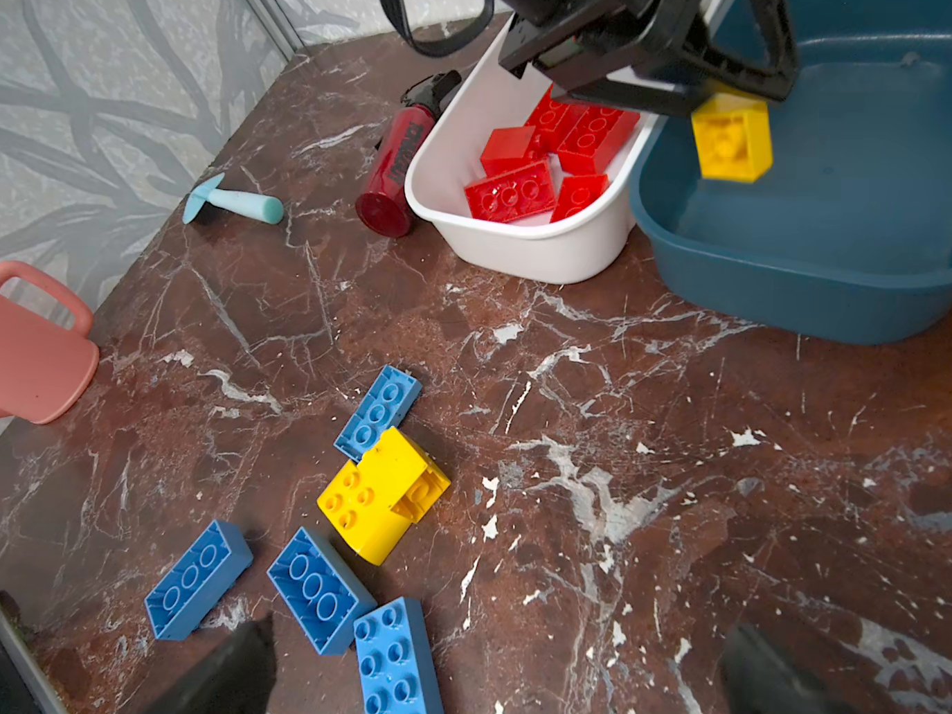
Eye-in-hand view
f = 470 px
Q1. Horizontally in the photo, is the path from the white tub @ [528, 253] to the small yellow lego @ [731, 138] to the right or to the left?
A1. right

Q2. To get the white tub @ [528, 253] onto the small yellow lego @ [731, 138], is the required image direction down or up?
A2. up

